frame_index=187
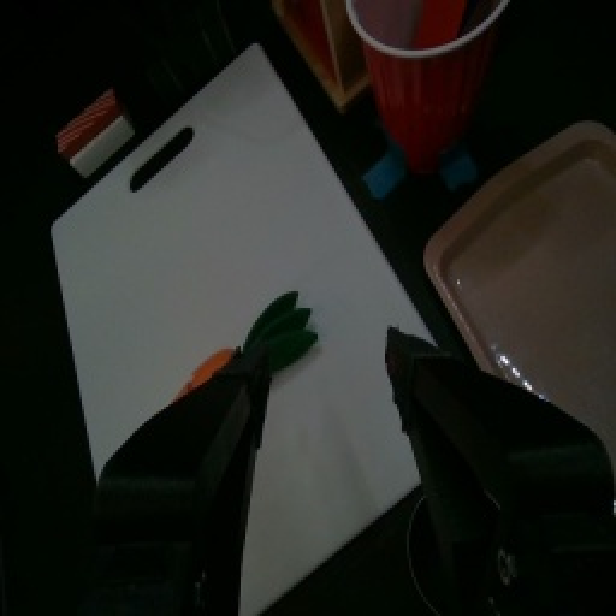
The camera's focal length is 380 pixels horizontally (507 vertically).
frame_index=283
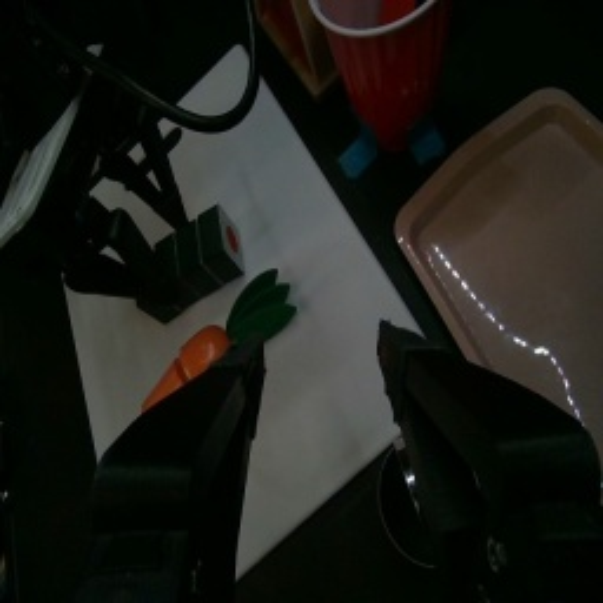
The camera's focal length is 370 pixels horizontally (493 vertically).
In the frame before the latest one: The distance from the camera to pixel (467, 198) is 0.281 m.
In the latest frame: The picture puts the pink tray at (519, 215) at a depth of 0.255 m.
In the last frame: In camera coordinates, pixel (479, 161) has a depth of 0.266 m.
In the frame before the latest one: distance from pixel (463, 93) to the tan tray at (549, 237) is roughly 0.098 m
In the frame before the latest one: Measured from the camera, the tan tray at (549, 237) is 0.254 m away.
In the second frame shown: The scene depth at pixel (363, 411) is 0.257 m.
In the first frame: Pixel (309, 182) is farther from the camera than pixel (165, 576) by 0.265 m.
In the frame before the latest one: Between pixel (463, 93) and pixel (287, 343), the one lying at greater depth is pixel (287, 343).
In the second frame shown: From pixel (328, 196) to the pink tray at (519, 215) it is 0.145 m.
